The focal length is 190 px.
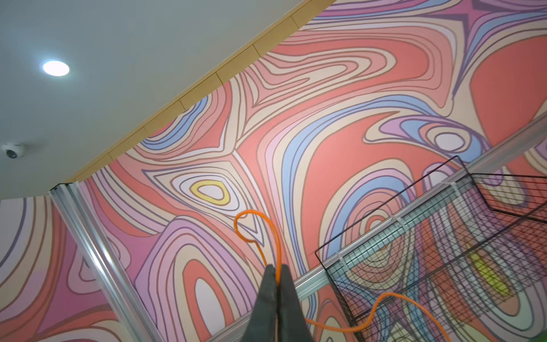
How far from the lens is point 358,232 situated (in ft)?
1.530

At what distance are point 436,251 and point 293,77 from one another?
52.6 centimetres

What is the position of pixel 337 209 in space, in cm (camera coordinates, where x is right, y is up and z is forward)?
(15.3, -9.6, 47.1)

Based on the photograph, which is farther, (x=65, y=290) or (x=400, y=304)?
(x=400, y=304)

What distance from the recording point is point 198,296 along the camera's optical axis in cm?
47.3

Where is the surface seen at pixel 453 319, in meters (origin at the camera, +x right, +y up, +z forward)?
(0.415, -0.330, 0.444)

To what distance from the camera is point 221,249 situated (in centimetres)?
47.6

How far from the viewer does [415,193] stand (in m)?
0.460

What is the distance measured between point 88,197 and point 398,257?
780 mm

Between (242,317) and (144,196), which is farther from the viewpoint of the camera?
(144,196)

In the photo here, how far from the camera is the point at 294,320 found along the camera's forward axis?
6.2 cm

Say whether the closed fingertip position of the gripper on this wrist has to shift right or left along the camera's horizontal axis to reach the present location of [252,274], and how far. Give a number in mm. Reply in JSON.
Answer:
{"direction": "left", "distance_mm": 56}

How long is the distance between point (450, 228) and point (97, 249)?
837mm

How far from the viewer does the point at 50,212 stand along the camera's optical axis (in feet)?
1.425

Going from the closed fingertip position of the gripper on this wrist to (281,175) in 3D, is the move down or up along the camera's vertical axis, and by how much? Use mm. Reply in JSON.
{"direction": "up", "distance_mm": 34}

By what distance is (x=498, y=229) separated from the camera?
1.463ft

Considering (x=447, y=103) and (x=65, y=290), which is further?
(x=447, y=103)

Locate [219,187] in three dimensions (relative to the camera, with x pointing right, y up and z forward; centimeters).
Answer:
(-14.0, -4.7, 48.3)

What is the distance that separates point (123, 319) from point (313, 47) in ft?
2.480

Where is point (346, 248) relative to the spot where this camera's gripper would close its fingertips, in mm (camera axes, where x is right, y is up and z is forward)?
(163, -120, 340)

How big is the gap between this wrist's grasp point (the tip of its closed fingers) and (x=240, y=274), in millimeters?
434

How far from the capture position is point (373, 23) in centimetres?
47.4

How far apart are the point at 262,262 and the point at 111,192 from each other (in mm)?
416

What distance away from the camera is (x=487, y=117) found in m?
0.450

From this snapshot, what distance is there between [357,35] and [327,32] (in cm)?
7.6
